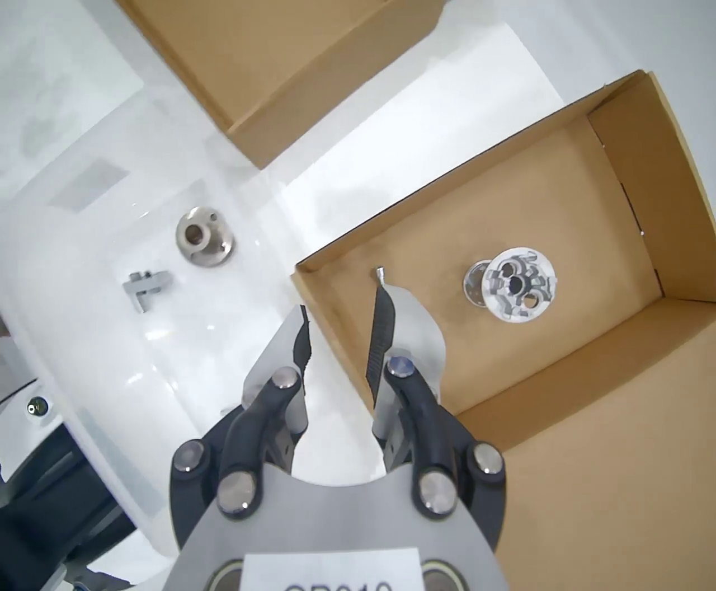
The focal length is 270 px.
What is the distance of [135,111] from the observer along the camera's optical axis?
25.1 centimetres

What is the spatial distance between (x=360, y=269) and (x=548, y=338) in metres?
0.205

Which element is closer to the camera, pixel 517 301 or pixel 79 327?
pixel 517 301

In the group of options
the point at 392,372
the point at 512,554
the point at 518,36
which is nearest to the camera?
the point at 392,372

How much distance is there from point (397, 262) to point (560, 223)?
0.554ft

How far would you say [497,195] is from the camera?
259 millimetres

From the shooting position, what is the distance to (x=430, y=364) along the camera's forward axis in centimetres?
9.1

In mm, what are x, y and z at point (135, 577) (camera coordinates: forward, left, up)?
(544, 487, -648)

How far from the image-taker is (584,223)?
25.7 cm

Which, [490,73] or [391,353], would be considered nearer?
[391,353]

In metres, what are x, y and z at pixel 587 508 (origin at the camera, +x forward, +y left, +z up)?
(0.193, -0.187, -0.170)

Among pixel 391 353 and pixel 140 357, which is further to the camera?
pixel 140 357

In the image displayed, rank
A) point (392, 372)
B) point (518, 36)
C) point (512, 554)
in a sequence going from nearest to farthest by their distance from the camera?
point (392, 372) < point (512, 554) < point (518, 36)

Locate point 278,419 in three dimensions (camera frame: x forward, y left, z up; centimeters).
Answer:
(7.6, 2.0, -3.6)

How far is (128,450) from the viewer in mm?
288

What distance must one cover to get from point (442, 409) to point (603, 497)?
0.242m

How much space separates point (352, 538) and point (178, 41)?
389 mm

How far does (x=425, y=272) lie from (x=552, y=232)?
0.134 metres

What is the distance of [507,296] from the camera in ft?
0.705

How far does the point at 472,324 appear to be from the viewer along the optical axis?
10.68 inches

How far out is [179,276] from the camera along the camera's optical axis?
0.888ft

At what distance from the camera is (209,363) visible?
281 mm

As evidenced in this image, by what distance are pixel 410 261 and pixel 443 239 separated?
0.039 m
